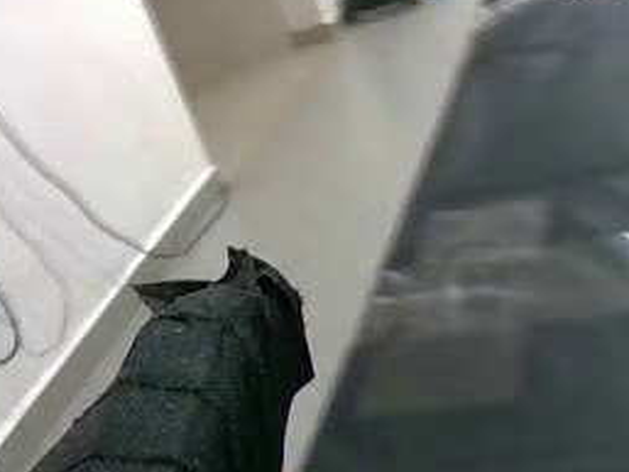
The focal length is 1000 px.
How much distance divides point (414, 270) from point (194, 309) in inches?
12.46

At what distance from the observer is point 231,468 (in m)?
0.077

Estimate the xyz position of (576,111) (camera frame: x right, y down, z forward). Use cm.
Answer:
(13.5, -6.4, 50.0)

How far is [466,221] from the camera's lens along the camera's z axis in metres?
0.427

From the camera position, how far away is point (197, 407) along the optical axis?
7.7 centimetres

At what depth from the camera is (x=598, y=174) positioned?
425 mm

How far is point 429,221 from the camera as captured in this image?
0.439 metres

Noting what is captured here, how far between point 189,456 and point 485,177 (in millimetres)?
401

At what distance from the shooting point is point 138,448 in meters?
0.072

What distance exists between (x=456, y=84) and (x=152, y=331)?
0.531 metres

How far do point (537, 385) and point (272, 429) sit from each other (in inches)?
9.08

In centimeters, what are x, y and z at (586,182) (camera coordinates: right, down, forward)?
(11.9, -2.3, 42.4)

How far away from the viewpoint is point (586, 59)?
56.5 cm

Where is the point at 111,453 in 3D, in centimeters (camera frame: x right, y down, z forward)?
(-1.4, 1.5, 7.2)

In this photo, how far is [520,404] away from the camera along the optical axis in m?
0.302

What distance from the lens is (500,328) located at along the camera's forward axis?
13.53 inches
